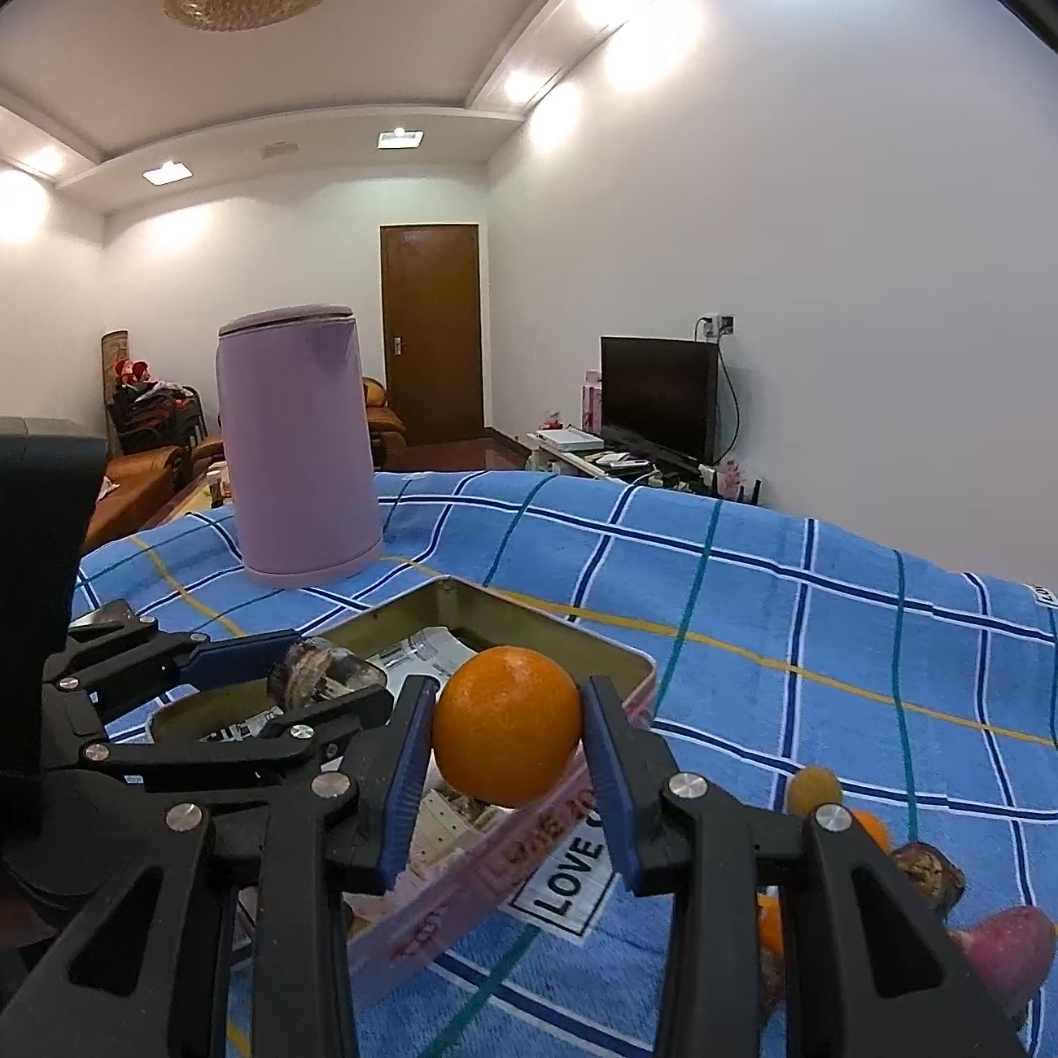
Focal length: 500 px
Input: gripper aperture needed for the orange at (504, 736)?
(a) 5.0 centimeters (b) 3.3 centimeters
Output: (b) 3.3 centimeters
